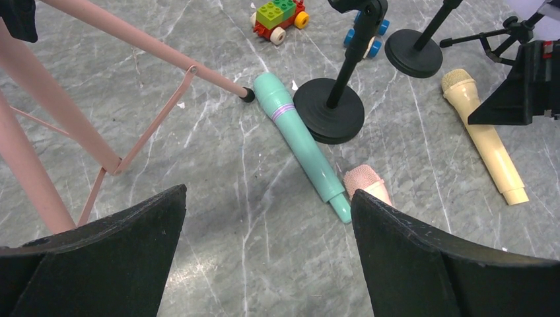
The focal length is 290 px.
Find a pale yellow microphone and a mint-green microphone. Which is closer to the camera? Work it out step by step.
Pale yellow microphone: at (457, 82), depth ≈ 46.5 cm
Mint-green microphone: at (271, 92), depth ≈ 40.0 cm
Depths: 40.0 < 46.5
Closer: mint-green microphone
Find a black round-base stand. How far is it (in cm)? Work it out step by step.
Position in the image: (335, 123)
Edges: (312, 79), (350, 139)
Size in the image = √((350 - 312)² + (139 - 79)²) = 71 px
True size ≈ 11.3 cm
Distance = focal length · true size / size in the image = 290 · 11.3 / 71 = 46.2 cm
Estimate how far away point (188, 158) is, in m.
0.381
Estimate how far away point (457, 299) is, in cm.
6.2
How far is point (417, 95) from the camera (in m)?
0.495
